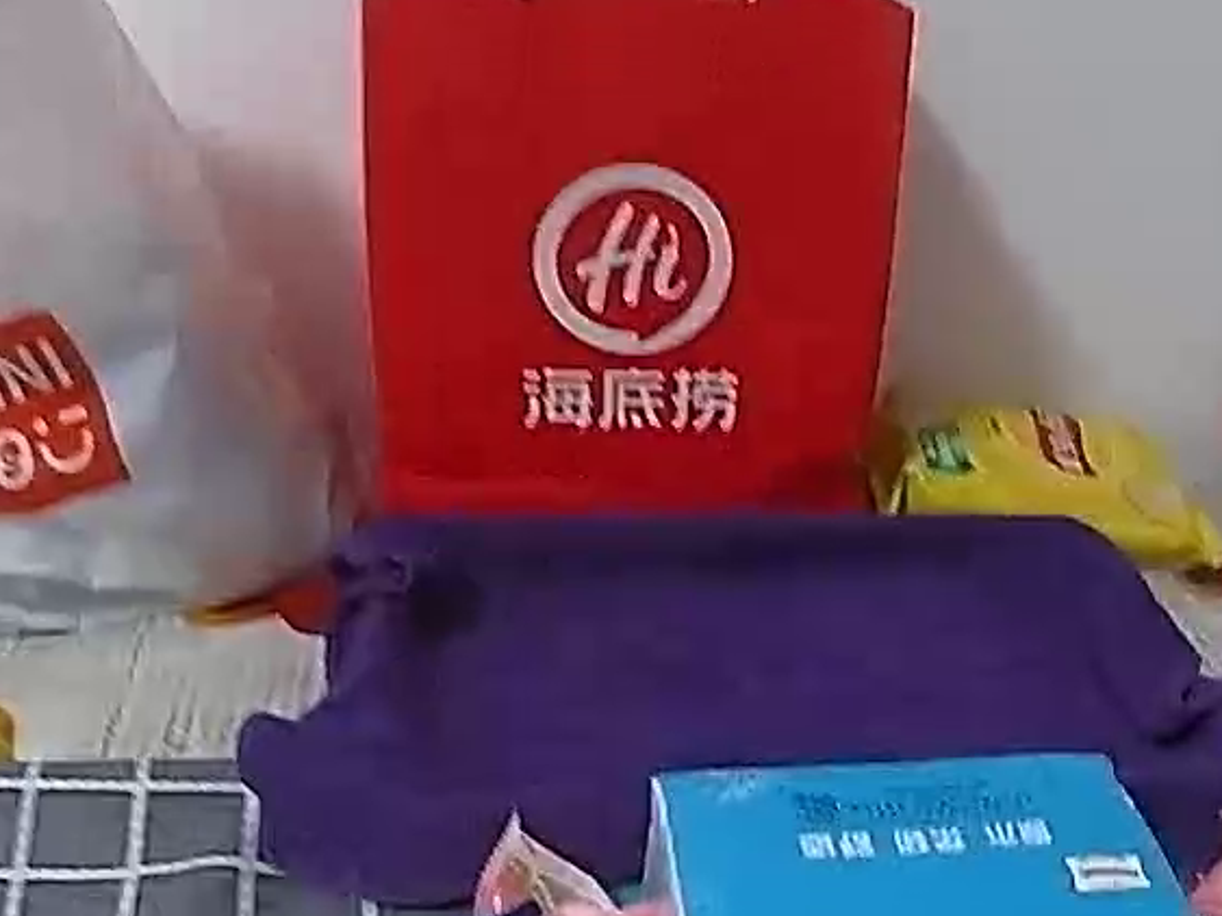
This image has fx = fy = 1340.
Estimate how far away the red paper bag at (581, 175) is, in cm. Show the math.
Physical span ≈ 22.6 cm
Opposite edges: (365, 175), (899, 175)
Span in pixels = 899 − 365 = 534 px
Depth = focal length × physical span / span in pixels = 1340 × 22.6 / 534 = 56.7 cm
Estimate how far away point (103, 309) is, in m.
0.491
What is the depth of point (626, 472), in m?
0.609
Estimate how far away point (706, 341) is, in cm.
58.0
